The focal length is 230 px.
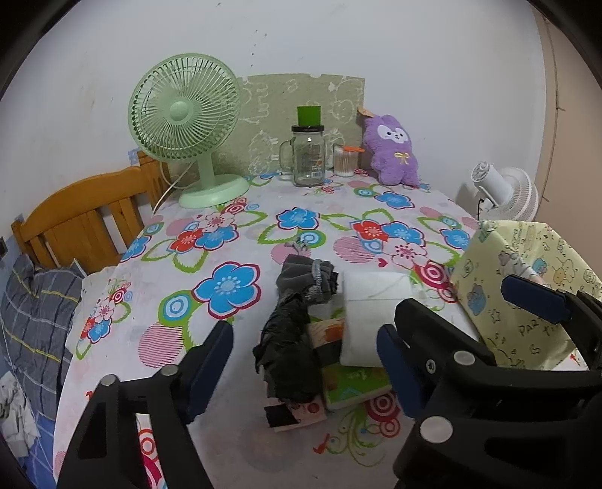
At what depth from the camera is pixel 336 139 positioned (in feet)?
1.909

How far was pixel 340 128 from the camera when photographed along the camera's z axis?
56.3cm

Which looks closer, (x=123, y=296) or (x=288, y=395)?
(x=288, y=395)

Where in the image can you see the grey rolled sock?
(309,278)

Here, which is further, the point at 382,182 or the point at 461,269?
the point at 382,182

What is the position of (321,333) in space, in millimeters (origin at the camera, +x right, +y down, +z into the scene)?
(15, 56, 178)

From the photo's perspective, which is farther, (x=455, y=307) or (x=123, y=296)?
(x=123, y=296)

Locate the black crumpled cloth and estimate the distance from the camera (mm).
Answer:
(288, 350), 136 mm

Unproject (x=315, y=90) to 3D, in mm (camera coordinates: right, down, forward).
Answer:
(30, -455, 485)

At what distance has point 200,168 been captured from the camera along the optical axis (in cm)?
45.5

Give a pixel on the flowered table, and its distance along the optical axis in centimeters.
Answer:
(241, 233), 35.6 centimeters

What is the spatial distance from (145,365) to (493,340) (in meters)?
0.346

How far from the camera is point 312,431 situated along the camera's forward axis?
13.9 cm

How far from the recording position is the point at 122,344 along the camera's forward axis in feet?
0.619

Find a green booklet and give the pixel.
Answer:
(354,384)

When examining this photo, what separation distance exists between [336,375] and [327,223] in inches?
10.43

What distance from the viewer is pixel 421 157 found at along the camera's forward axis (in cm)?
64.2

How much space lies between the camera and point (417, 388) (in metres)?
0.063

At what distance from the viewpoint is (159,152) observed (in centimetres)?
33.2

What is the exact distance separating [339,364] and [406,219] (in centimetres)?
31.6
